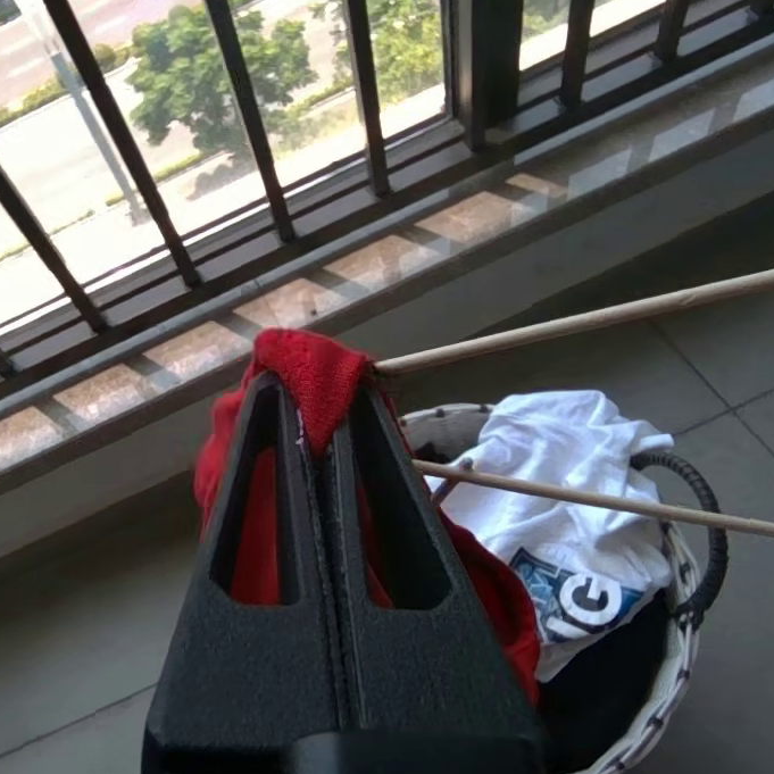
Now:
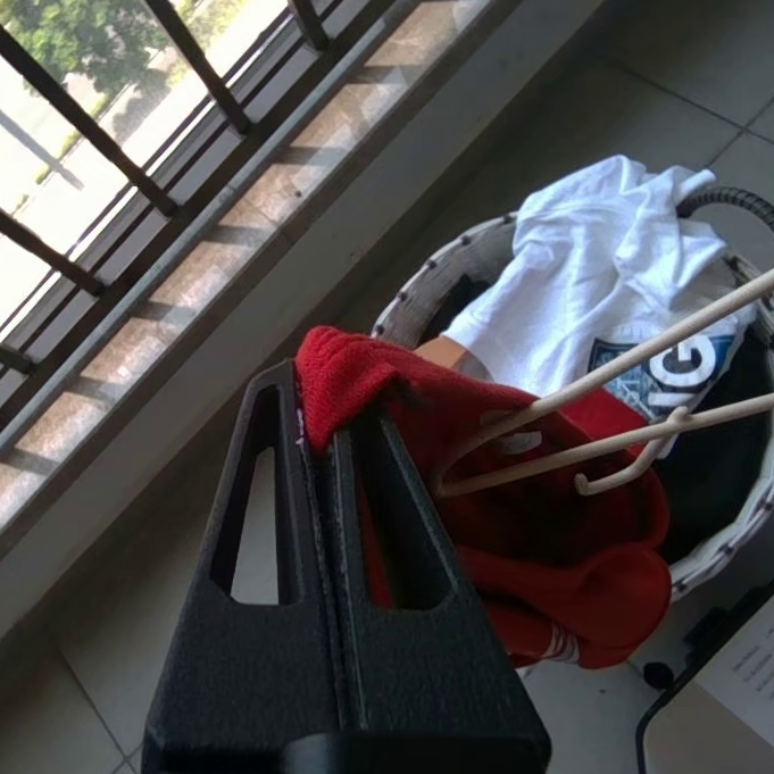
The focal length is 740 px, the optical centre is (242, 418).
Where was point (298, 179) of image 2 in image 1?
[319, 299]
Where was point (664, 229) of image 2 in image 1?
[613, 472]
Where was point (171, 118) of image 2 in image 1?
[226, 203]
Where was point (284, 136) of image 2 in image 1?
[320, 258]
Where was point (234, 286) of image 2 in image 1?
[224, 372]
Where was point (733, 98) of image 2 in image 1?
[731, 379]
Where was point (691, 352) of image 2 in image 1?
[600, 593]
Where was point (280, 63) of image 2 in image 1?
[339, 194]
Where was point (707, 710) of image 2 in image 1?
out of view
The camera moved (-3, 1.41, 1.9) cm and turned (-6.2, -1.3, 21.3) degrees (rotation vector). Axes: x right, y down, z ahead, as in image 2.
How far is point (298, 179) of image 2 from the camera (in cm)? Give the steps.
Same point in image 1: (319, 299)
Lens distortion: small
Corrected for the turn = (319, 299) rotated by (6.2, 1.3, -21.3) degrees = (273, 193)
Disparity in x = 273 - 298 = -25 px
Pixels from centre = 273 - 242 = 31 px
Depth = (focal length · move right - pixels from centre · move ahead) / disparity = (740 · (-3) - 31 · 1.9) / (-25) = (-2220 - 58.9) / (-25) = -2278.9 / (-25) = 91.2 cm
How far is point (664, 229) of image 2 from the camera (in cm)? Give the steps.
Same point in image 1: (613, 472)
Lens distortion: small
Corrected for the turn = (613, 472) rotated by (6.2, 1.3, -21.3) degrees = (616, 249)
Disparity in x = 616 - 664 = -48 px
Pixels from centre = 616 - 242 = 374 px
Depth = (focal length · move right - pixels from centre · move ahead) / disparity = (740 · (-3) - 374 · 1.9) / (-48) = (-2220 - 710.6) / (-48) = -2930.6 / (-48) = 61.1 cm
